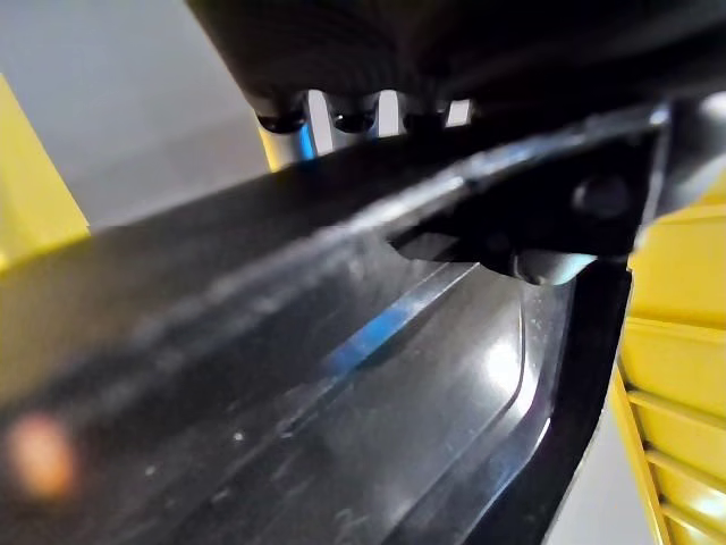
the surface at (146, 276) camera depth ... 6.1 cm
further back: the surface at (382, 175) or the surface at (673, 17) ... the surface at (382, 175)
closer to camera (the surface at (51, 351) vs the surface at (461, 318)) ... the surface at (51, 351)
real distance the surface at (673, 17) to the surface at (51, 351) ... 8.8 cm
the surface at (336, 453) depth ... 9.1 cm
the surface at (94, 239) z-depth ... 7.2 cm
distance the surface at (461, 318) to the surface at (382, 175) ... 4.4 cm
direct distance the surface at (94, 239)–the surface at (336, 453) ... 7.3 cm
